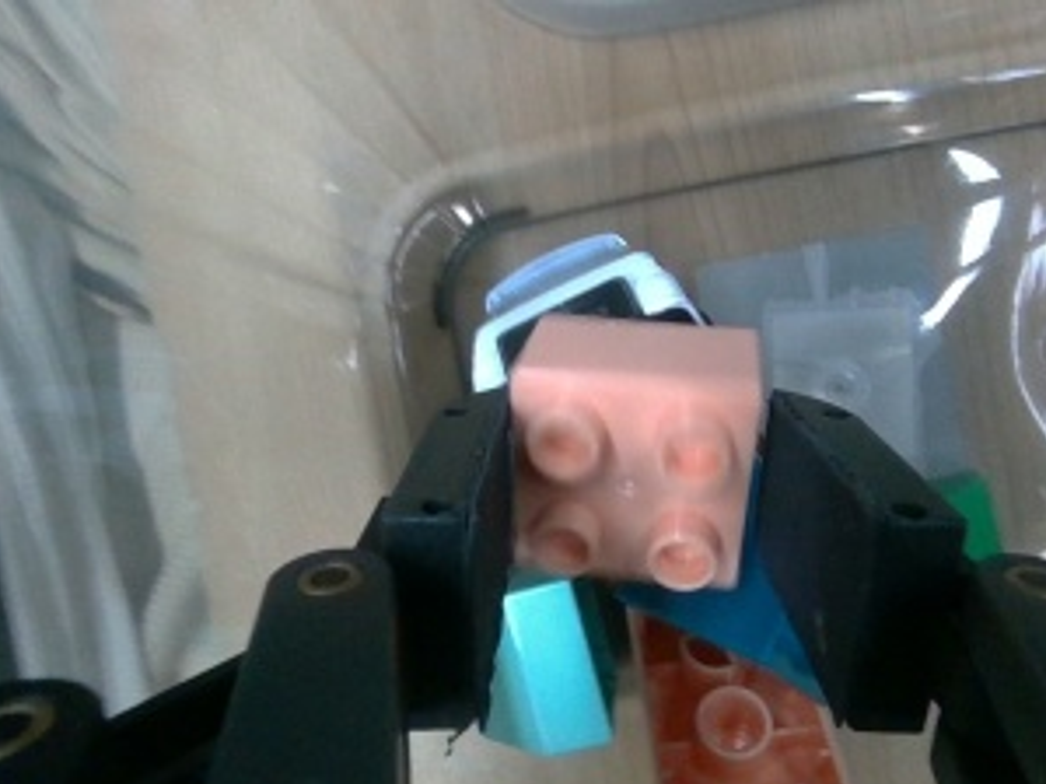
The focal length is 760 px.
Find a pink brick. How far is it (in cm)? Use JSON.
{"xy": [638, 393], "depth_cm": 9.6}
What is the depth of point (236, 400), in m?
0.18
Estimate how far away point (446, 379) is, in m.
0.18
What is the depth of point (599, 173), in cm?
17.2
